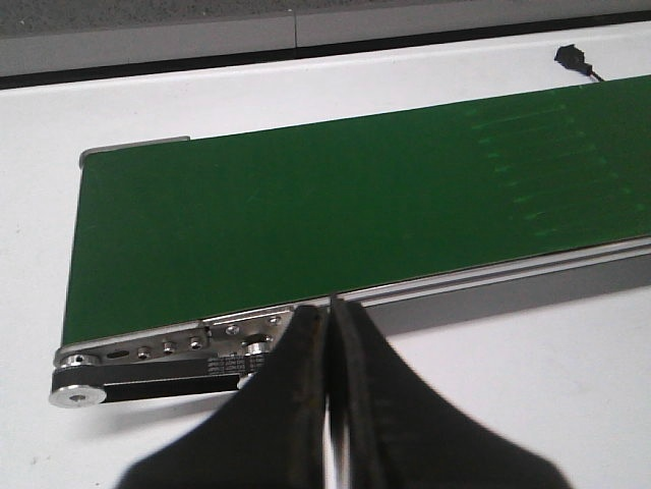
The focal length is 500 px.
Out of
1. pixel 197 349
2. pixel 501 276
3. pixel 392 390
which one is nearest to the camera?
pixel 392 390

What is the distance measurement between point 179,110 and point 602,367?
423 mm

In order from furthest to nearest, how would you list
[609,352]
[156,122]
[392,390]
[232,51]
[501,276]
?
[232,51] → [156,122] → [609,352] → [501,276] → [392,390]

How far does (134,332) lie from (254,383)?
0.22 meters

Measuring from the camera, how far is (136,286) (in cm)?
29.6

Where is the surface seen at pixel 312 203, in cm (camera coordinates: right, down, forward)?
(-0.9, -1.3, 33.5)

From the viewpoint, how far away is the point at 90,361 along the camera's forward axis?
0.882 ft

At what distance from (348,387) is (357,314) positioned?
1.09 inches

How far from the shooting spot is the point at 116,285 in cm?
29.6

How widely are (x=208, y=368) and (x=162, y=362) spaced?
0.082 ft

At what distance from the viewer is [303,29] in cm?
53.6

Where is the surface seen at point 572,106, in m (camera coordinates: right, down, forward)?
(0.193, -0.091, 0.395)

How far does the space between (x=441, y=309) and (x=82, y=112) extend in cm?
39.0

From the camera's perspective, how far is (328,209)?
332 millimetres

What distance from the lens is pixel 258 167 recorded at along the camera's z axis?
13.99 inches

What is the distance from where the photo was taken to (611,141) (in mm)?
371

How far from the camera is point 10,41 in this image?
485 mm

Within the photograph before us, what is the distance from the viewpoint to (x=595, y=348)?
0.35 m

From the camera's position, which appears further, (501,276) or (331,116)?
(331,116)

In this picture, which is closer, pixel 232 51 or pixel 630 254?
pixel 630 254

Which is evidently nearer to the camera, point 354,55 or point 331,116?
point 331,116

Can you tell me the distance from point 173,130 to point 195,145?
0.416 feet

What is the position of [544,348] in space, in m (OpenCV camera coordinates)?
(0.150, 0.087, 0.346)
